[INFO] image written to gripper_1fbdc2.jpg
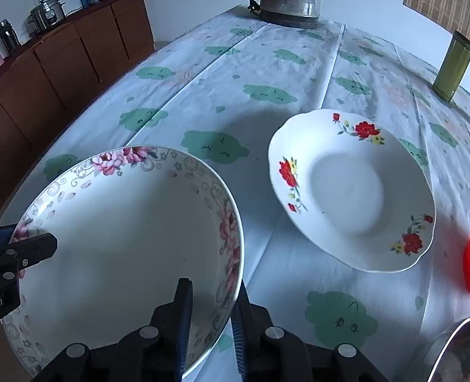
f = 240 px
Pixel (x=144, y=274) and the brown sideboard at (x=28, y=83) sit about 1.828m from each other.
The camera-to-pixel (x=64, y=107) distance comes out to 1.472m.
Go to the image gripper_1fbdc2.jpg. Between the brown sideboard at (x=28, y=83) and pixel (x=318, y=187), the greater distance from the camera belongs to the brown sideboard at (x=28, y=83).
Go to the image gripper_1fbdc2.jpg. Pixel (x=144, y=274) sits 0.140m from the camera.
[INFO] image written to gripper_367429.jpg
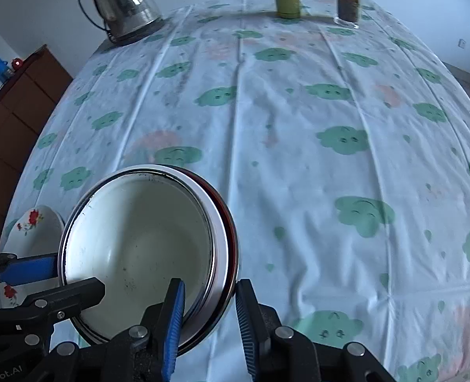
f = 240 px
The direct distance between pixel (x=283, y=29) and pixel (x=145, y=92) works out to 0.318m.
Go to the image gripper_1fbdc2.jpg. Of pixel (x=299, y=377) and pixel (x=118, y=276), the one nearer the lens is pixel (x=299, y=377).
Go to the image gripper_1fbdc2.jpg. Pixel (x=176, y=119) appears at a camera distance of 0.274m.
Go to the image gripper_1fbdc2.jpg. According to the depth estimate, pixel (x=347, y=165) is 0.236m from the camera.
